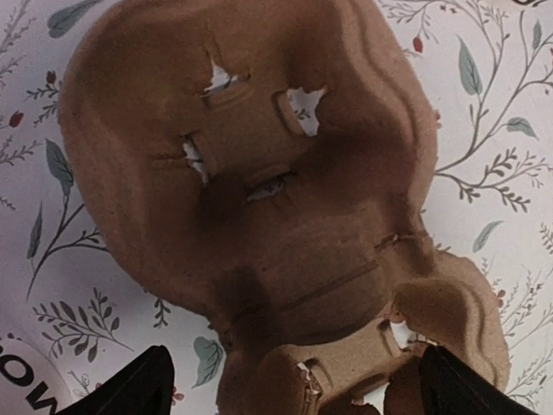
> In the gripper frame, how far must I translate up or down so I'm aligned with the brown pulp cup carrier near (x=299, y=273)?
1.4 inches up relative to the gripper axis.
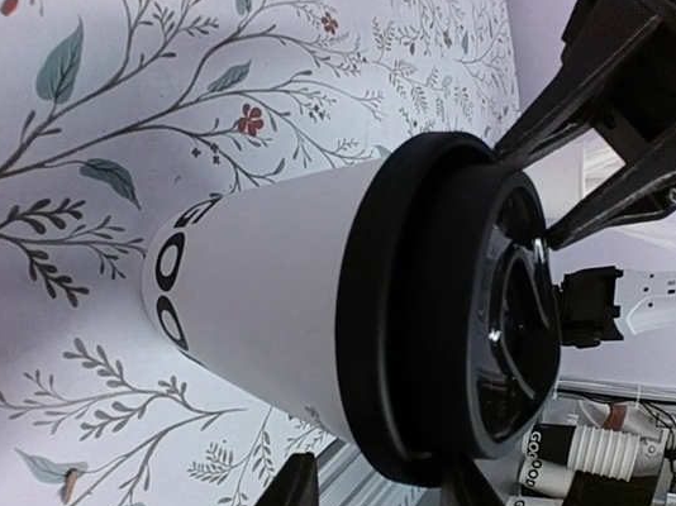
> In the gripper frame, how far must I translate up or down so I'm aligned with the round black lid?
1.7 inches up relative to the gripper axis.
